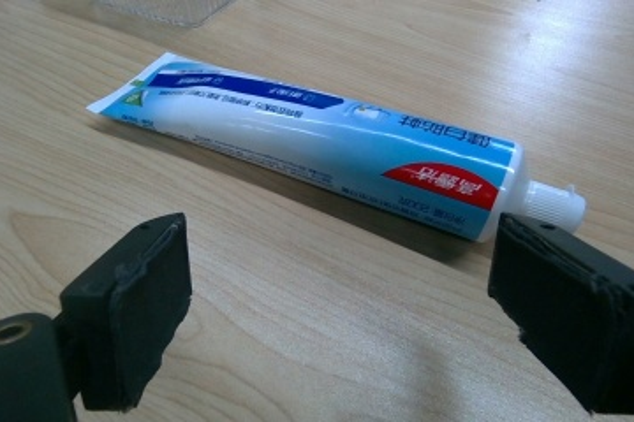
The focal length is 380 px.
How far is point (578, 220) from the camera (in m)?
0.124
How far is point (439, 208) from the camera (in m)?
0.134
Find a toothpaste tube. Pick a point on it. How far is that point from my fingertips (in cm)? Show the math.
Where the fingertips would meet: pixel (335, 240), depth ≈ 11.2 cm
Toothpaste tube: pixel (321, 143), depth ≈ 14.5 cm
Forward = object depth - fingertip depth = 14.5 - 11.2 = 3.3 cm
Right of the fingertips ≈ -0.3 cm
Down from the fingertips ≈ -3.4 cm
Distance = sqrt(forward^2 + right^2 + down^2) = sqrt(3.3^2 + (-0.3)^2 + (-3.4)^2) = 4.7 cm
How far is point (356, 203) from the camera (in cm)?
16.2
